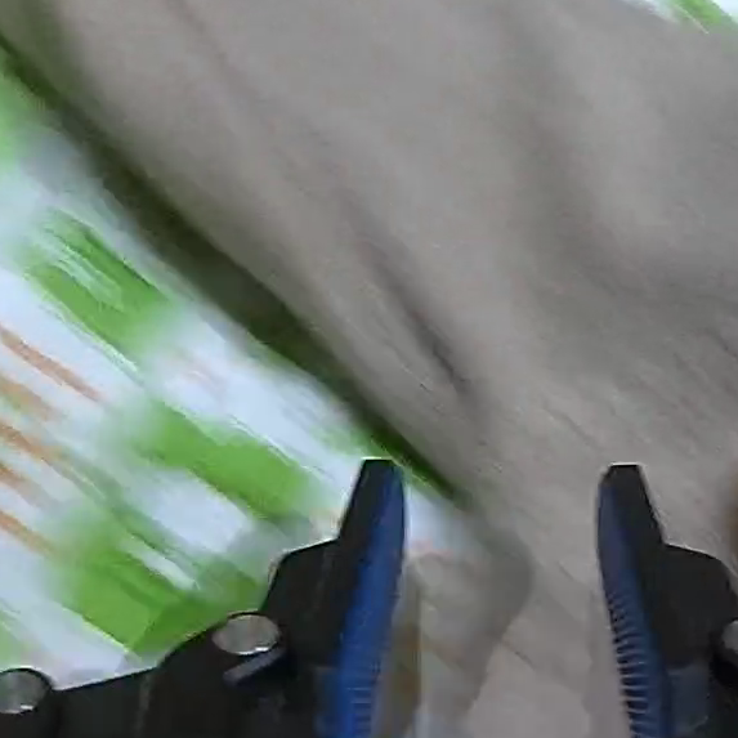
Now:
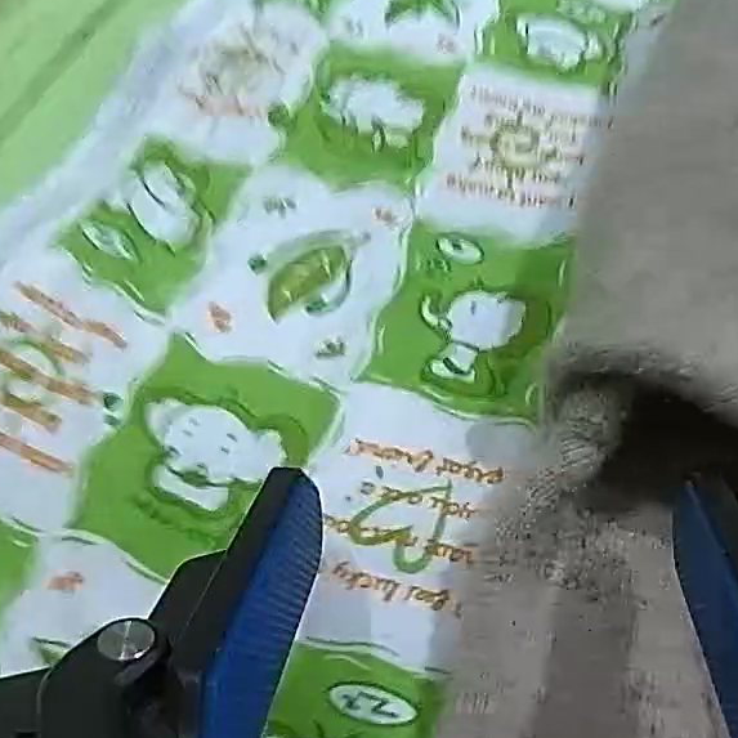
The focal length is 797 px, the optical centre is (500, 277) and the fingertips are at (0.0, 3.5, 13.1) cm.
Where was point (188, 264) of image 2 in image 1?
[158, 309]
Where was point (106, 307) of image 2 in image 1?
[68, 346]
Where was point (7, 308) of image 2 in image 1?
out of view
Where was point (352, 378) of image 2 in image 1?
[325, 448]
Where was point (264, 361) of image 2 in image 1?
[234, 422]
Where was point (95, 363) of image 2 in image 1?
[56, 412]
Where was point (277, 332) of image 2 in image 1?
[248, 392]
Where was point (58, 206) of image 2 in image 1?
[14, 213]
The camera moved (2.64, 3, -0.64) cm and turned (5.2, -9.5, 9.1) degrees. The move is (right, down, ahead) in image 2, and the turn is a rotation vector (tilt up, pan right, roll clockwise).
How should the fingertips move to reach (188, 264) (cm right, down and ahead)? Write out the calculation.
Match in image 1: (158, 309)
Lens distortion: significant, but it mostly cancels in the depth
Without the rotation = (158, 309) rotated by (-5.2, 9.5, -9.1) degrees = (317, 419)
Parallax in y = 419 − 264 = 155 px
Pixels from centre = 419 − 277 = 142 px
Depth = (focal length × move down − pixels from centre × move ahead) ÷ parallax = (797 × 3 − 142 × (-0.64)) ÷ 155 = (2391 − (-90.88)) ÷ 155 = 2481.88 ÷ 155 = 16.0 cm
Right of the camera ≈ -6.6 cm
Down from the camera ≈ -0.3 cm
From the fingertips = (right, down, depth) − fingertips = (-6.6, -0.3, 16.0) − (0.0, 3.5, 13.1) = (-6.6, -3.8, 2.9) cm
Between the fingers? no
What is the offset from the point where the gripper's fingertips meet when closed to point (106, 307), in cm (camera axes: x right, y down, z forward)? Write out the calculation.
Match in image 1: (68, 346)
Lens distortion: significant, but it mostly cancels in the depth
Without the rotation = (68, 346) rotated by (-5.2, 9.5, -9.1) degrees = (241, 466)
Parallax in y = 466 − 307 = 159 px
Pixels from centre = 466 − 277 = 189 px
Depth = (focal length × move down − pixels from centre × move ahead) ÷ parallax = (797 × 3 − 189 × (-0.64)) ÷ 159 = (2391 − (-120.96)) ÷ 159 = 2511.96 ÷ 159 = 15.8 cm
Right of the camera ≈ -8.6 cm
Down from the camera ≈ 0.6 cm
From the fingertips = (right, down, depth) − fingertips = (-8.6, 0.6, 15.8) − (0.0, 3.5, 13.1) = (-8.6, -2.9, 2.7) cm
Between the fingers? no
